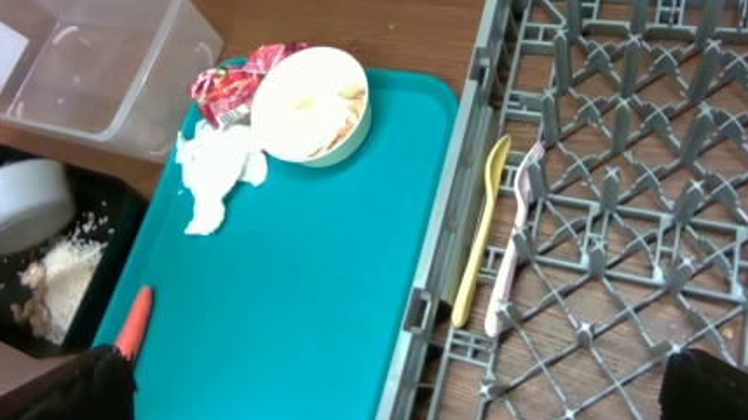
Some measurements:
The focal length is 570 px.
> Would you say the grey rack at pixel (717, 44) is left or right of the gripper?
Right!
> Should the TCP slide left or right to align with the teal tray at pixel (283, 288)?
I'm going with left.
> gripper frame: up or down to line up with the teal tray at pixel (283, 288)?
It's down in the gripper's frame.
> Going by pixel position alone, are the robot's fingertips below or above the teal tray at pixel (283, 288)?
The robot's fingertips appear below the teal tray at pixel (283, 288) in the image.
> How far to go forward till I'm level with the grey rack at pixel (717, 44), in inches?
Around 12 in to go.
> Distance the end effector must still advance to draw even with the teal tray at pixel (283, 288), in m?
0.35 m.
